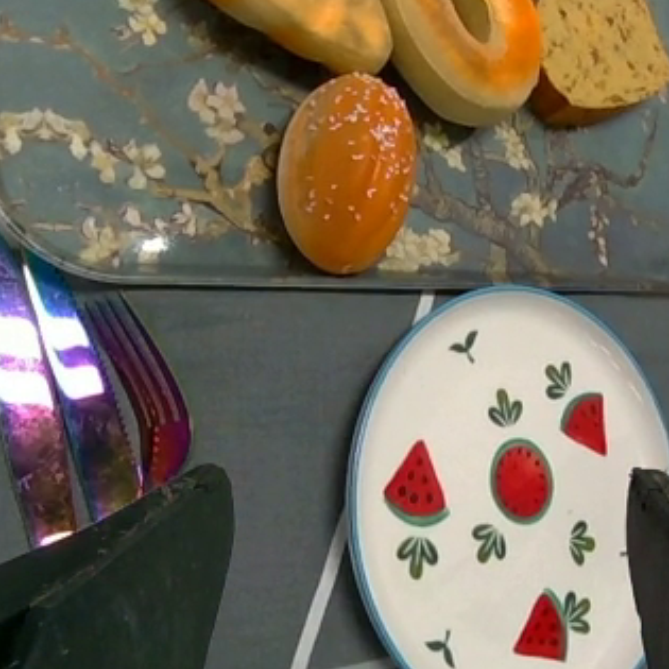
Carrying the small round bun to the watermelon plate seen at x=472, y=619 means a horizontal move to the right in the frame.
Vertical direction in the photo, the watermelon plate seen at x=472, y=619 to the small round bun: up.
